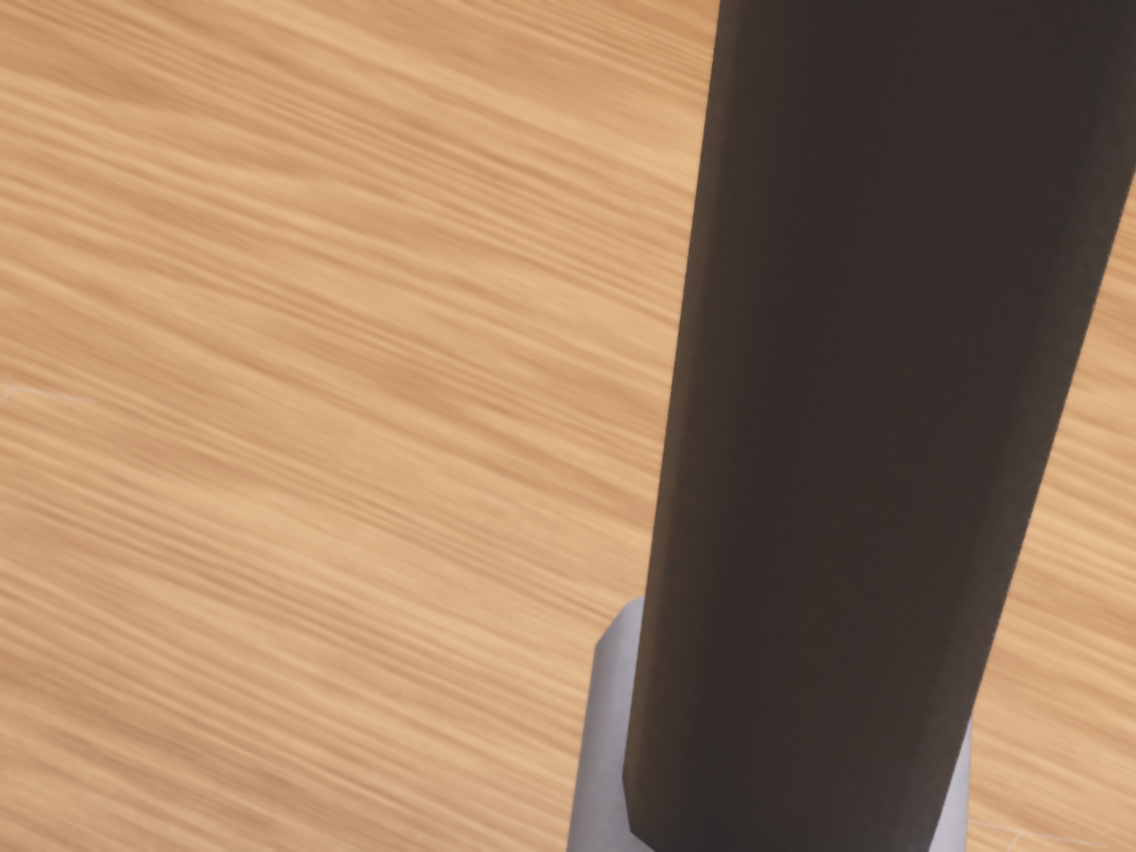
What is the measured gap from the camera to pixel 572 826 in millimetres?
625

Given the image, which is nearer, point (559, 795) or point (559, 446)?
point (559, 795)

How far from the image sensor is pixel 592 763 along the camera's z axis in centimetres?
62.6

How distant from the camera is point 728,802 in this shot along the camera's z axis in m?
0.554

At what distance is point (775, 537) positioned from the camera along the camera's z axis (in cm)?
48.5

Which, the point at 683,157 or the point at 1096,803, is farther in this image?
the point at 683,157

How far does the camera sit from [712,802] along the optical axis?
0.557m

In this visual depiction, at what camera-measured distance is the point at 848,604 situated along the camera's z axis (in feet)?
1.618

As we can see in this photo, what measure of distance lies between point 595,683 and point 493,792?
0.497ft

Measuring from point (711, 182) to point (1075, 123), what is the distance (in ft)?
0.213

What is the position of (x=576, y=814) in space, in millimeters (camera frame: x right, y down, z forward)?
(2, 81, 625)

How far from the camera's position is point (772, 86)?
0.414 m

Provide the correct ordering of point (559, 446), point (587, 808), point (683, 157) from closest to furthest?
point (587, 808), point (559, 446), point (683, 157)

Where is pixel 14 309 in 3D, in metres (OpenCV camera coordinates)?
(-0.160, -0.034, 0.862)

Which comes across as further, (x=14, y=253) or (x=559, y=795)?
(x=14, y=253)

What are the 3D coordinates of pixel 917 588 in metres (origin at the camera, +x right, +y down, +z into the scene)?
(0.058, 0.027, 0.491)

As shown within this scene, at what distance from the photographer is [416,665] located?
0.808 metres

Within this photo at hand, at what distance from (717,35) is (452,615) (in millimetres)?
401

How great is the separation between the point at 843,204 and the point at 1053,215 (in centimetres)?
3.0

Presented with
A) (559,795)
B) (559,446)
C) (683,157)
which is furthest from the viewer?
(683,157)

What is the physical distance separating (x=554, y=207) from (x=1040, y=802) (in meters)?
0.238

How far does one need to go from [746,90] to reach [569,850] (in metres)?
0.243

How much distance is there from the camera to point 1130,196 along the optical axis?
942mm
